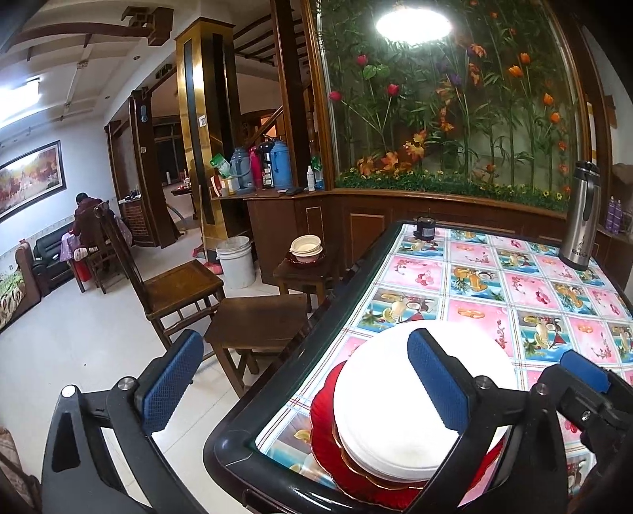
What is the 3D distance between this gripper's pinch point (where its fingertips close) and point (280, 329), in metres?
0.705

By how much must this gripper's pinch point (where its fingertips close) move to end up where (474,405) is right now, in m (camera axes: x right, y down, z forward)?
(0.053, 0.010, -0.080)

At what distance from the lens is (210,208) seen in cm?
209.0

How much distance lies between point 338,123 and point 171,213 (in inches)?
142.08

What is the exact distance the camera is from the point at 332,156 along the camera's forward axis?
1.494 metres

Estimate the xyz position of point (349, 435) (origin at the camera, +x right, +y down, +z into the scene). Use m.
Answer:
(0.032, 0.123, 0.136)

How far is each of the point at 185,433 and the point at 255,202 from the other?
1501mm

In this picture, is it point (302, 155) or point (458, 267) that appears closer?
point (458, 267)

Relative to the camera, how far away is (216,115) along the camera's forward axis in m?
1.769

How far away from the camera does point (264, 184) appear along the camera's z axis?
1876 mm

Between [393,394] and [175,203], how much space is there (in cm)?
464.7

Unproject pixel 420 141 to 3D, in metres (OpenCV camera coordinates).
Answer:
(0.680, -0.685, 1.188)

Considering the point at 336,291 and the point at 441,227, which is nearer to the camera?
the point at 336,291

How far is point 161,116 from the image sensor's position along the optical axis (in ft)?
11.073

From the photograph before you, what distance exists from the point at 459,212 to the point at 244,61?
4.191 meters

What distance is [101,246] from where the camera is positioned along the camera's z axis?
209.7 centimetres

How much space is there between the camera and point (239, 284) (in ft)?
6.507

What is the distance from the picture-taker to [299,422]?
0.745 ft

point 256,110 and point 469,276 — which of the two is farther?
point 256,110

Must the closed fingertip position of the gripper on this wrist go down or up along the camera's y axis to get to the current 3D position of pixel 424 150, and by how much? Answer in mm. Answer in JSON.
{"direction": "up", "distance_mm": 665}

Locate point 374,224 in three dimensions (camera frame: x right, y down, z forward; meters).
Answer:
(0.442, -0.218, 1.495)

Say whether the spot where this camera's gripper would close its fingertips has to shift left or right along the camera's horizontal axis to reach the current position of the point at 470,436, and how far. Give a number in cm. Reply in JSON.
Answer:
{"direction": "right", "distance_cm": 4.7}

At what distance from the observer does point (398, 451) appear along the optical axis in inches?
4.75

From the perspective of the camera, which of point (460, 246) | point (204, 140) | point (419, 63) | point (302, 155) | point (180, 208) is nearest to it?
point (460, 246)

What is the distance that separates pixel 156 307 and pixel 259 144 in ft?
4.897

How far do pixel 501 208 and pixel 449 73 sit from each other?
830 millimetres

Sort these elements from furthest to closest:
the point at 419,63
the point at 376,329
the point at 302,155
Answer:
the point at 302,155
the point at 419,63
the point at 376,329
